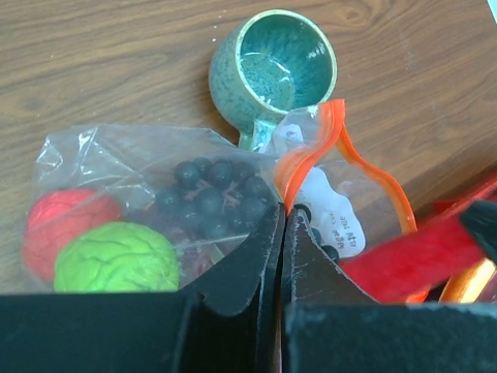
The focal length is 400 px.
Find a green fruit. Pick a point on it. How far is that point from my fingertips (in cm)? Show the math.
Where the fingertips would meet: pixel (287, 215), depth ≈ 14.8 cm
Green fruit: pixel (120, 256), depth ≈ 22.9 cm
Forward = object depth - fingertip depth = 22.9 - 14.8 = 8.1 cm
Right of the fingertips ≈ -10.0 cm
Down from the fingertips ≈ 3.7 cm
Straight-line distance = √(forward² + right² + down²) = √(8.1² + (-10.0)² + 3.7²) = 13.4 cm
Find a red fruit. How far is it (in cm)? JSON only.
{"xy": [62, 215], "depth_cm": 27.1}
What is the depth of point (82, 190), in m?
0.297
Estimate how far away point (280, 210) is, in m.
0.135
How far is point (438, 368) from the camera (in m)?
0.030
